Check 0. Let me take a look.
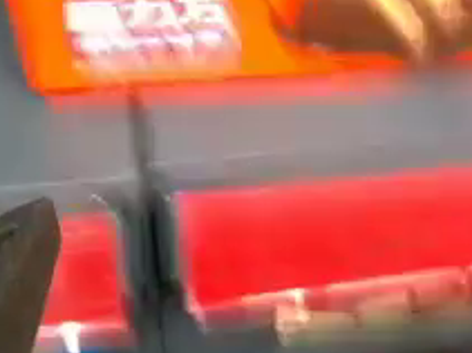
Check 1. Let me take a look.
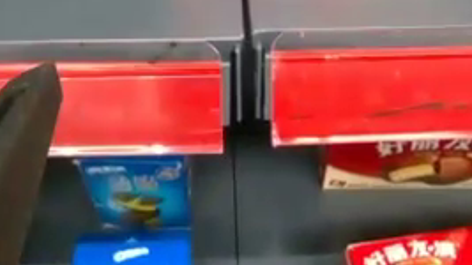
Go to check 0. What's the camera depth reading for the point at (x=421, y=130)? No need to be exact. 10 inches
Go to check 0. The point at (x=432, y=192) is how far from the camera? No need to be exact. 9 inches
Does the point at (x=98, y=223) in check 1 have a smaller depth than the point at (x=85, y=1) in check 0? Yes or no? no
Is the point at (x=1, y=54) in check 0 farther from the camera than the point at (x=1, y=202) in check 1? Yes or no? yes
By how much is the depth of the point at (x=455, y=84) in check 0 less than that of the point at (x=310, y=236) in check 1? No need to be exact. 14 inches
